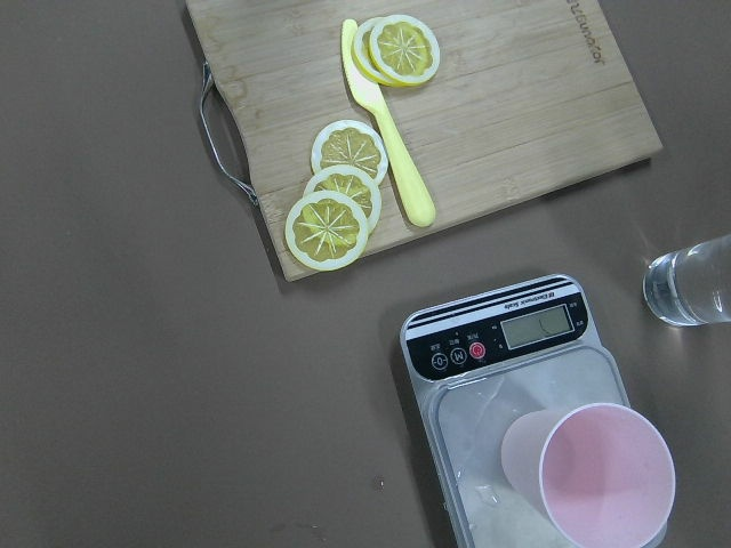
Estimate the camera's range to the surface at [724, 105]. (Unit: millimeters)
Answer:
478 mm
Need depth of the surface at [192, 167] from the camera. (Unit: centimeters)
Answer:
39.7 cm
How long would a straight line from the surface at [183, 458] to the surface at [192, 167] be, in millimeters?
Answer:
209 mm
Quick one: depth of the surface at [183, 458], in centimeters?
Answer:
36.4 cm
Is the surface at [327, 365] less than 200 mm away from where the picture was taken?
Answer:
no
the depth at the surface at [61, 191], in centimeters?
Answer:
38.1 cm
